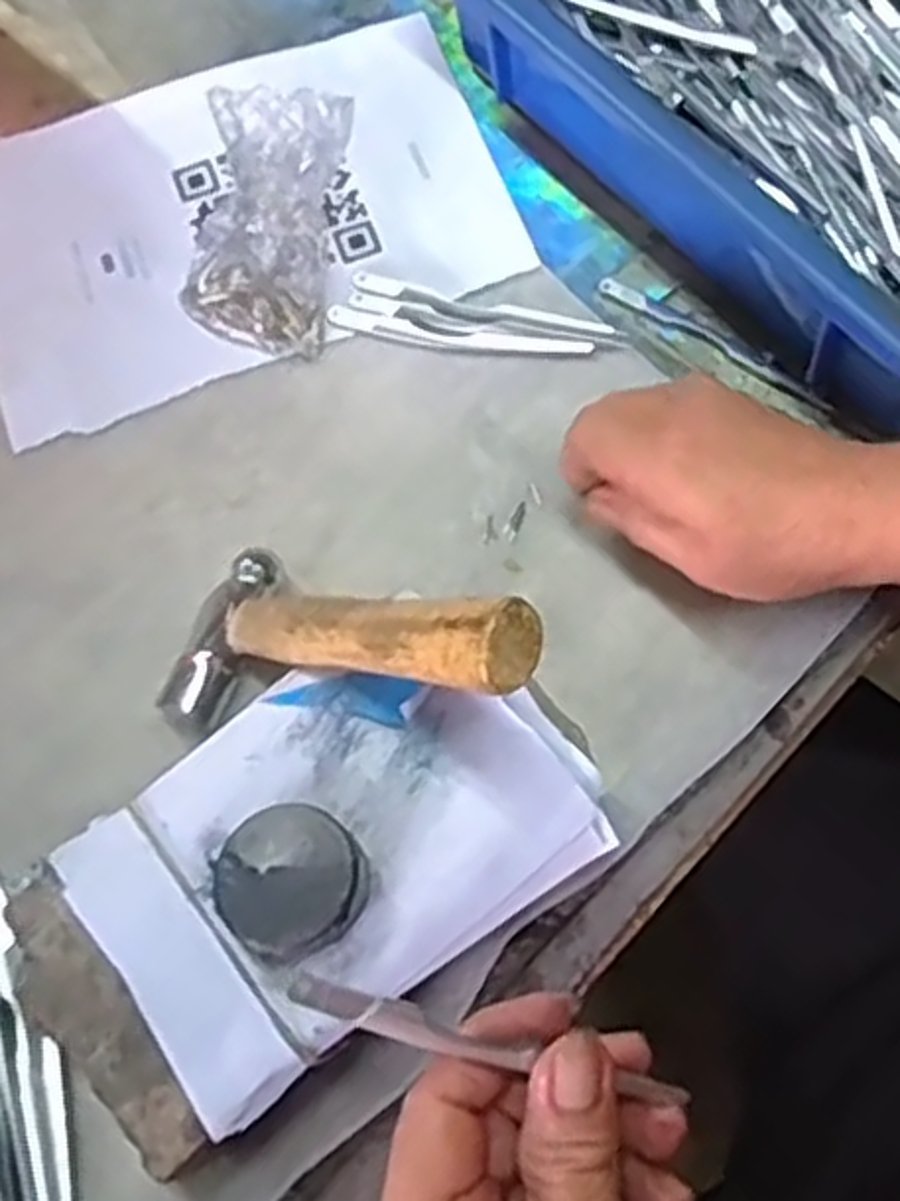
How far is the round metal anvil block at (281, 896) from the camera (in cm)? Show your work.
Endpoints: (234, 940), (346, 828)
True span ≈ 4.4 cm
Span in the image = √((346 - 234)² + (940 - 828)²) = 158 px
Focal length ≈ 1170 px
Depth = focal length × true span / span in the image = 1170 × 4.4 / 158 = 32.6 cm
